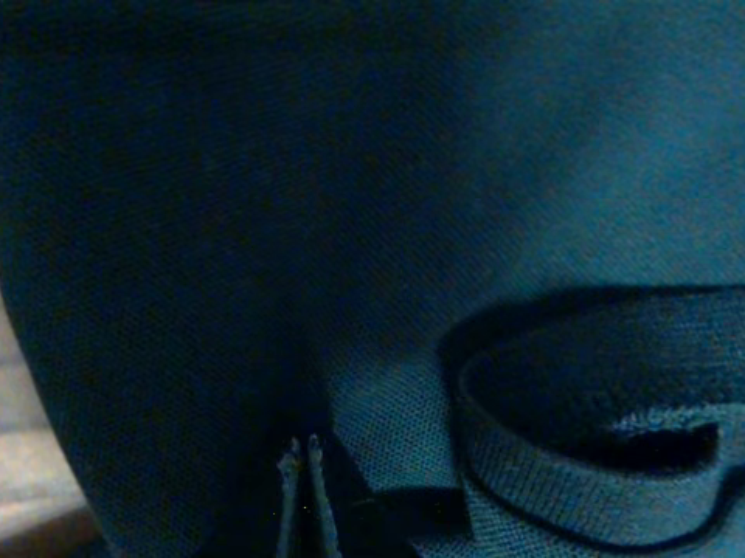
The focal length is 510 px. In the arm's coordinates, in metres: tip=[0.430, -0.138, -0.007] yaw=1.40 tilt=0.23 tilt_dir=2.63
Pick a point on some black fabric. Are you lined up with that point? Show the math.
Black fabric: at (306, 179)
Where the gripper would land: (299, 452)
Error right in the image: about 0.000 m
Error up in the image: about 0.051 m
Image right, in the arm's axes = (cos(yaw), sin(yaw)) = (cos(1.40), sin(1.40)) = (0.170, 0.985)
Image up, in the arm's axes = (-sin(yaw), cos(yaw)) = (-0.985, 0.170)
Move = error right * image right + error up * image up = 0.000 * (0.170, 0.985) + 0.051 * (-0.985, 0.170) = (-0.050, 0.009) m
Target = tip + move = (0.430, -0.138) + (-0.050, 0.009) = (0.380, -0.129) m
Length of the move = sqrt((-0.050)^2 + 0.009^2) = 0.051 m
Lined up (within 0.02 m)? 0.051 >= 0.02, so no
